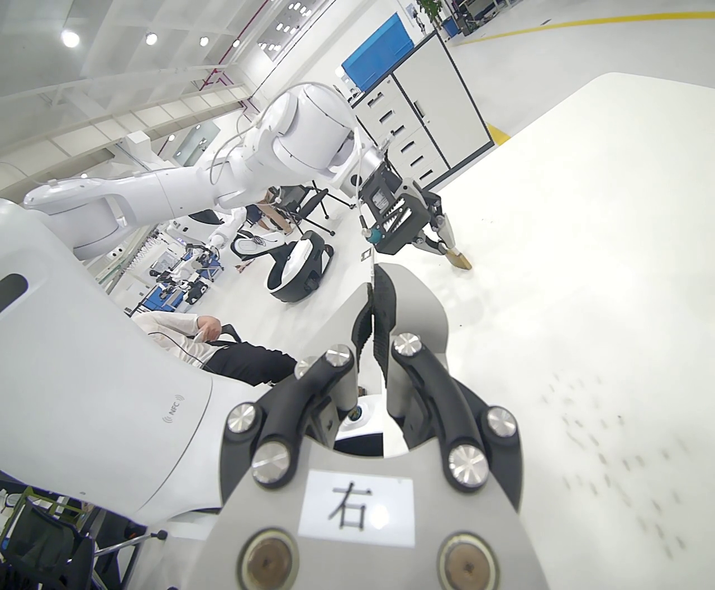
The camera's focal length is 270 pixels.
Prompt: Let me check the distance from the point at [584, 186] to the point at [301, 267]. (in centimeters) Number only.
Response: 226

Prompt: Measure the point at [590, 355] to the point at [192, 305], straight line. (in centimeters) Number only.
Response: 622

Prompt: From the camera, how far is the point at [301, 267]? (in centimeters) Number only.
Response: 245

Prompt: Say which is more distant from the camera: the point at [584, 186] or the point at [192, 305].
Response: point at [192, 305]

